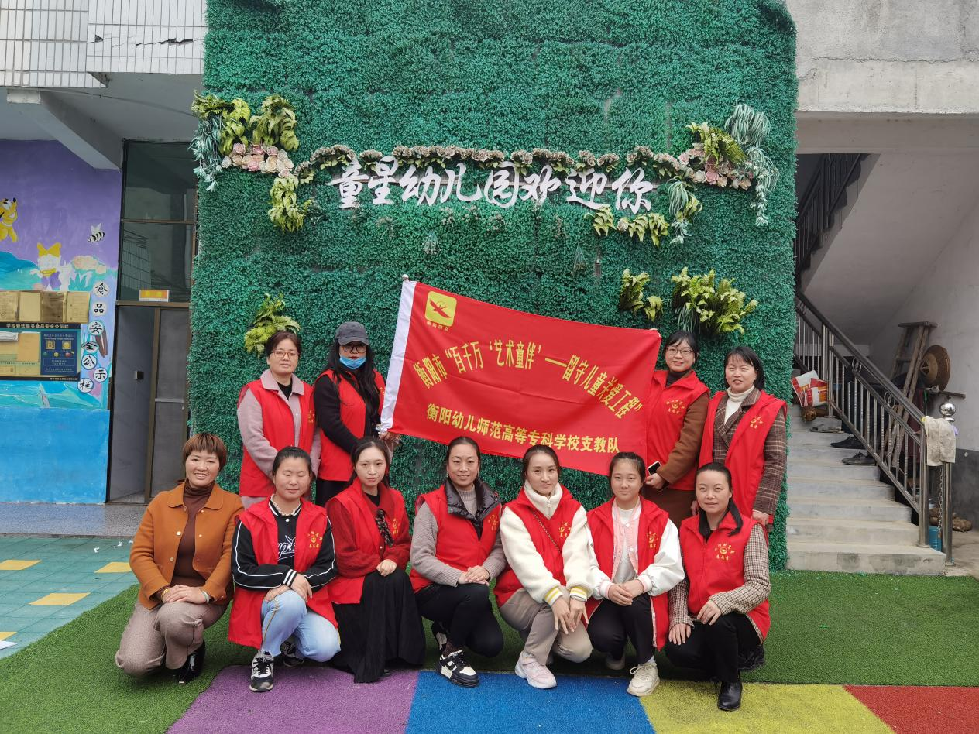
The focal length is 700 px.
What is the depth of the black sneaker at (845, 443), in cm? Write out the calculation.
Opposite edges: (831, 443), (863, 445)
Real size parallel to the image plane ≈ 29.2 cm
Apparent size = sqrt((863 - 831)^2 + (445 - 443)^2) = 32 px
Depth = focal length * real size / apparent size = 700 * 29.2 / 32 = 638.8 cm
